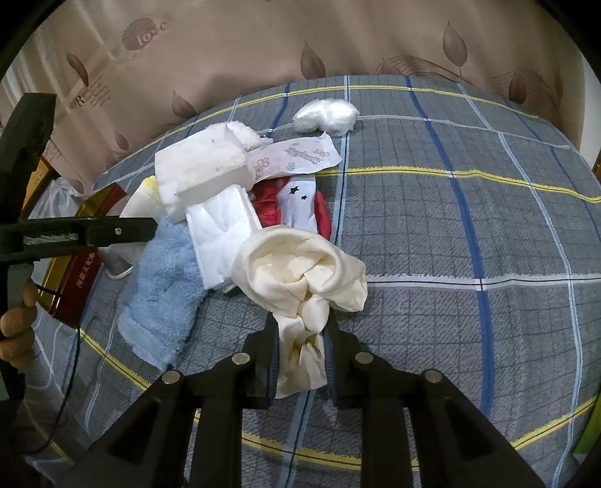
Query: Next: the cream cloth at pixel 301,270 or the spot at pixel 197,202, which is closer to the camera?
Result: the cream cloth at pixel 301,270
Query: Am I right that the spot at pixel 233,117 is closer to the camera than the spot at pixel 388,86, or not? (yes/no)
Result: no
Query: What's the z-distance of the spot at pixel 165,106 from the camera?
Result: about 14.8 inches
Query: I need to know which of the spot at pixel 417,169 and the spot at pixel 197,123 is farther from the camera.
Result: the spot at pixel 197,123
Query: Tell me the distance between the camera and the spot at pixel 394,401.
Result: about 2.1 inches
